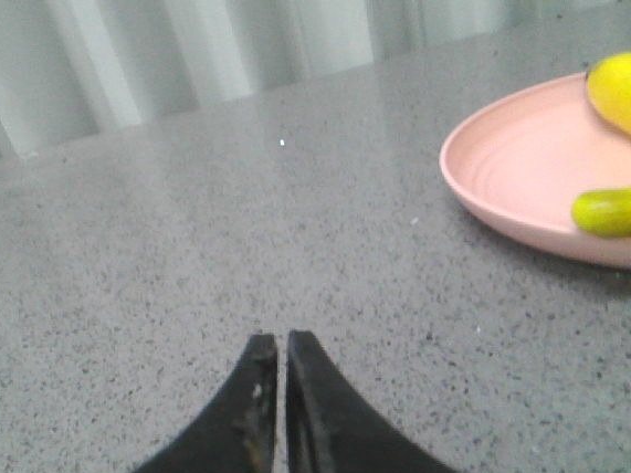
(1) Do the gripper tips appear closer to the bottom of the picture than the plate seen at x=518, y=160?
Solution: Yes.
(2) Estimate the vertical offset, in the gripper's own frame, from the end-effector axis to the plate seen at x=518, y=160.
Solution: Up 5 mm.
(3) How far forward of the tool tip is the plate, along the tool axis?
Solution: Around 214 mm.
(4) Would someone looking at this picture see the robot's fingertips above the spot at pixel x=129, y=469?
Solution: Yes.
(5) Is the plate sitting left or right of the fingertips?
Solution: Right.
